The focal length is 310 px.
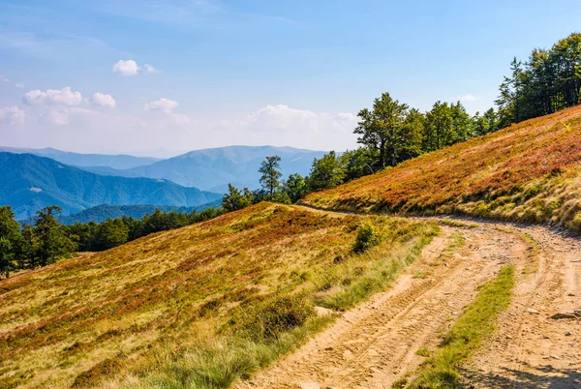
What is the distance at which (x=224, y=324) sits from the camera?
13648mm

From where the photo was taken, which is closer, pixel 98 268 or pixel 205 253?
pixel 205 253

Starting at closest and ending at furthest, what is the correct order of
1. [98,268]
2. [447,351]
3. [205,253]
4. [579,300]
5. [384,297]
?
[447,351] → [579,300] → [384,297] → [205,253] → [98,268]

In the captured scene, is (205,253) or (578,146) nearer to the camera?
(578,146)

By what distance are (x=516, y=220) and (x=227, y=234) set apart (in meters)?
32.4

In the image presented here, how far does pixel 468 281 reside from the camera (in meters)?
10.6

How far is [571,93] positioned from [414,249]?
94.5m

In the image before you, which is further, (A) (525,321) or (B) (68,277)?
(B) (68,277)

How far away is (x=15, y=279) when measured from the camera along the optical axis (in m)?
46.3

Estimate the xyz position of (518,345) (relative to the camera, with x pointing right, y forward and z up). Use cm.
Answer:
(470, 638, -313)

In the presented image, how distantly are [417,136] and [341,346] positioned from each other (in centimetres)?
6911

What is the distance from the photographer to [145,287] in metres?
27.1

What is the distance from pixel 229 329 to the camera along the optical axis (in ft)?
38.1

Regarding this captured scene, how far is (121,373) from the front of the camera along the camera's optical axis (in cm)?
1103

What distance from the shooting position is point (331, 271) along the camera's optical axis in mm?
15805

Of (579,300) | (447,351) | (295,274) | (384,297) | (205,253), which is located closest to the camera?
(447,351)

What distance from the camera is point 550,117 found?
157 ft

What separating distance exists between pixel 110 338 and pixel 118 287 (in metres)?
13.3

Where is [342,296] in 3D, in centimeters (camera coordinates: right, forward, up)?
(175, 1045, -345)

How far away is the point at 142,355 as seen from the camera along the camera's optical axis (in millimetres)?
13500

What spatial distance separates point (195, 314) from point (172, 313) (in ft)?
8.93

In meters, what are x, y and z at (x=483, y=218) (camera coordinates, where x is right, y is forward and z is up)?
(12.70, 20.33, -1.56)

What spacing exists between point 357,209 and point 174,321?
23.9 m
